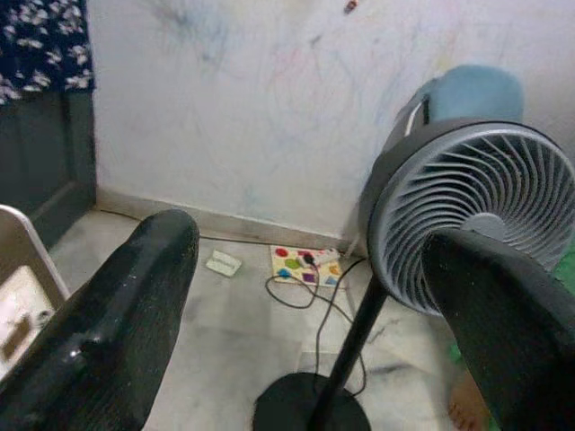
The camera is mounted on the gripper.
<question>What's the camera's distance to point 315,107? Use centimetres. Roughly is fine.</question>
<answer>About 116cm.</answer>
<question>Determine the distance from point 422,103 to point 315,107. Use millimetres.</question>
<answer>About 326mm.</answer>
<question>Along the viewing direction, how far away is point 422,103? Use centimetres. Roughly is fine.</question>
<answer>About 111cm.</answer>
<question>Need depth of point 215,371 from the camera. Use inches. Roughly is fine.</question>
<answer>About 36in.</answer>
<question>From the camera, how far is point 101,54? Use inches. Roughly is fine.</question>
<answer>About 42in.</answer>
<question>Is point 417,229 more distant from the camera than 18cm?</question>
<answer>Yes.</answer>
